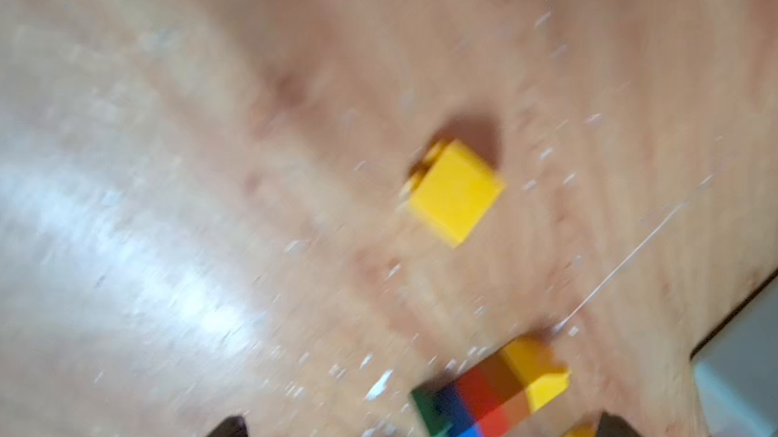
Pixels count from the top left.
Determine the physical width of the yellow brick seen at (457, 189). Approx. 1.2 in
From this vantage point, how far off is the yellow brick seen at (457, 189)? Approx. 6.8 in
